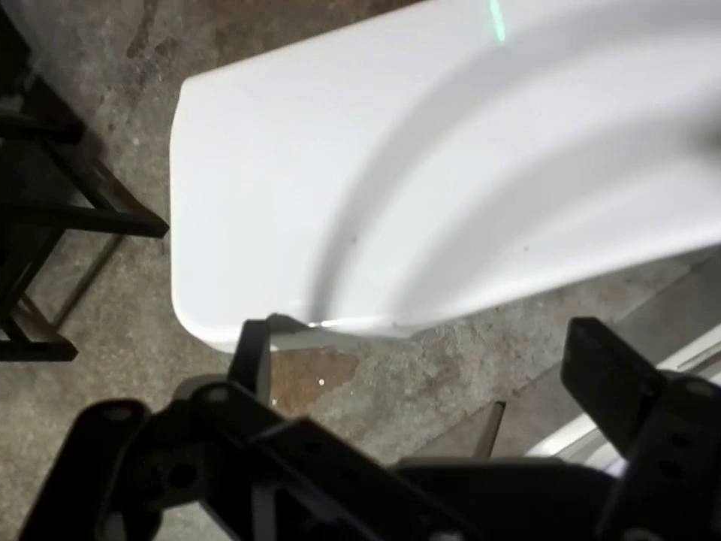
Prompt: Give the 3D distance separating the spot at (323, 416) and the spot at (160, 57). Measure in mm.
Response: 899 millimeters.

Prompt: From the camera's point of view, is the spot at (160, 57) more than 2000 millimeters away?
Response: Nope.

Prompt: how far apart the spot at (296, 391) and the spot at (336, 486)
Measure in mm.
Response: 1099 millimeters.

Prompt: Going by depth from the camera, is the spot at (336, 486) the nearer one relative to the spot at (80, 234)?
Response: Yep.

Prompt: Need to know the nearer one: the spot at (323, 416) or the spot at (580, 367).
Response: The spot at (580, 367).

